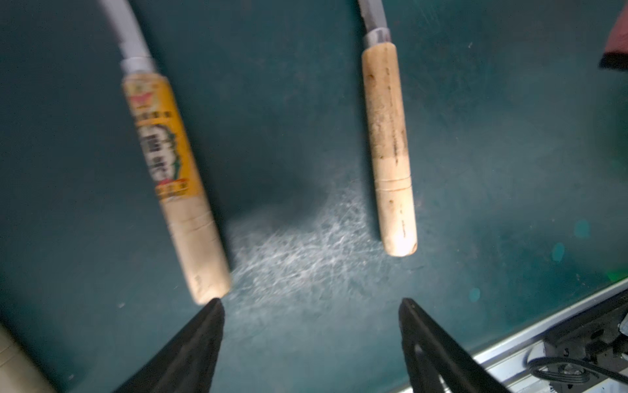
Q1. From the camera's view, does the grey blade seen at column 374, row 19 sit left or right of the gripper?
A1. Right

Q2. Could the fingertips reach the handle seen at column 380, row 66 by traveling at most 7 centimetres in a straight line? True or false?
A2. False

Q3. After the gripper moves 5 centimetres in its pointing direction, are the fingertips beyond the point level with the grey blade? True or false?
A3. False

